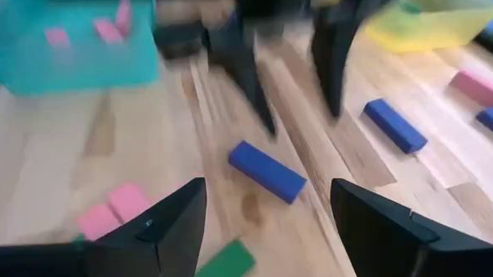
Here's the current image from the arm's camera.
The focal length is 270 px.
Question: Cutting a taut straight cable from the camera to each object, which object, the pink block at [477, 88] or the green block at [226, 268], gets the shorter cable?
Answer: the green block

Question: An arrow in the image starts at the purple-blue block at [492, 117] and ends at the green block at [226, 268]. Ignoring vertical movement, which way does it point, right or left?
Answer: left

Question: To bring the blue block at [276, 178] into the middle of the view after focusing on the pink block at [477, 88], should I tell the operator to pan left or right?
Answer: left

Question: Suppose a depth sensor's output is colored so far things are bright and near things are dark. Which of the purple-blue block at [492, 117] or the green block at [226, 268] shows up brighter?
Answer: the purple-blue block

Question: If a visual-servo error is the purple-blue block at [492, 117]'s pixel position minus the blue block at [276, 178]'s, does the x part of that error point left or right?
Answer: right

Question: Horizontally in the camera view, the space between the pink block at [477, 88] and the green block at [226, 268] lies on which side of the green block at [226, 268], right or left?
Answer: right

